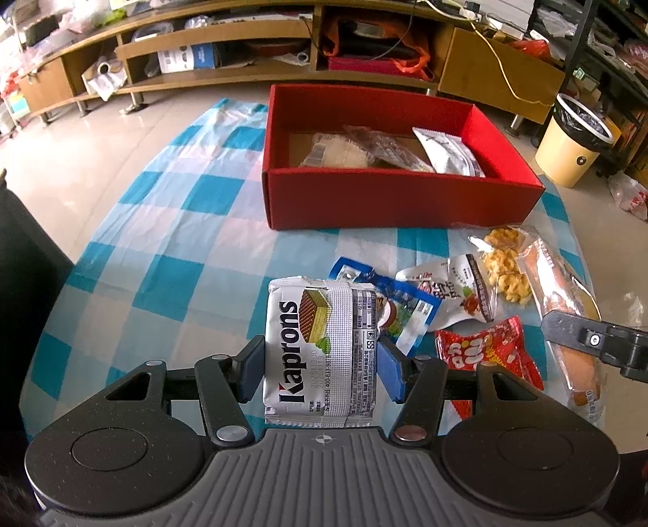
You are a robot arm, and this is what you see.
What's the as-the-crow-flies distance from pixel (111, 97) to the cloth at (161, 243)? Estimated: 138.7 cm.
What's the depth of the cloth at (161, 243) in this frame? That's 26.5 cm.
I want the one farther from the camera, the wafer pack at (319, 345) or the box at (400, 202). The box is the farther one.
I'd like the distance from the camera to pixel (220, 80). Pixel (220, 80) sits about 80.9 cm away.
